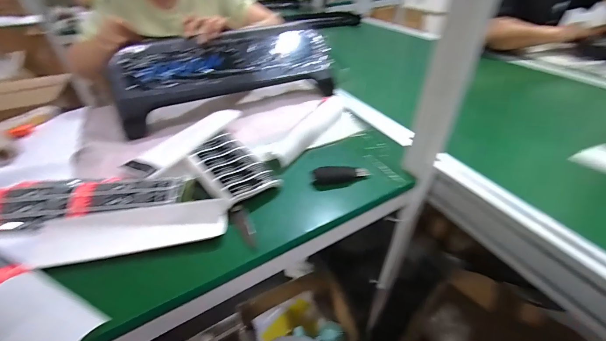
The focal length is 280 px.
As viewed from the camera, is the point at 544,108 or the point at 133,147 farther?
the point at 544,108

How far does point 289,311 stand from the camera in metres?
1.006

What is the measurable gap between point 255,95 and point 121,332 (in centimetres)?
52.6

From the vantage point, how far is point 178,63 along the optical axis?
57.6 centimetres

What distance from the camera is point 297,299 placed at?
102.3 centimetres

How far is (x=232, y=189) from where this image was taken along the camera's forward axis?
41.7cm

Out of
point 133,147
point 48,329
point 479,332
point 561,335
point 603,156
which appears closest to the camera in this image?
point 603,156

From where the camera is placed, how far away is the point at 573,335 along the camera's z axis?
696 mm

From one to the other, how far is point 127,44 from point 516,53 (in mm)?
1149

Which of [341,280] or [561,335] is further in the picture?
[341,280]

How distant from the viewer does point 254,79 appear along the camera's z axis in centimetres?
65.7

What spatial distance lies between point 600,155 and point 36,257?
0.675 metres

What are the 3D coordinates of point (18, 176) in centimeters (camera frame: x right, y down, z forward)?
(-49.3, 1.0, 48.3)

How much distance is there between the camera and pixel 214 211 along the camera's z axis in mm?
404

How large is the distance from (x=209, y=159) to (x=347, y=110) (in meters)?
0.334

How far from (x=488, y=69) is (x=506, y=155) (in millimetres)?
314

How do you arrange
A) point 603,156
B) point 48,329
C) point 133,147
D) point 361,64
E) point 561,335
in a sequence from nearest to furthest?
point 603,156
point 48,329
point 133,147
point 561,335
point 361,64

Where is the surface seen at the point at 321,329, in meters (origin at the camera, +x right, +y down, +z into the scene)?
(0.066, 0.575, 1.010)

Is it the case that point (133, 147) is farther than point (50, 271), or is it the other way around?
point (133, 147)

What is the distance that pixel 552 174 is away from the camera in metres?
0.907

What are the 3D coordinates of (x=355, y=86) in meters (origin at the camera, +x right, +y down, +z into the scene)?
(0.197, -0.317, 1.047)

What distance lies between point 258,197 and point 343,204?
0.133 m

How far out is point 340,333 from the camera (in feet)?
3.118
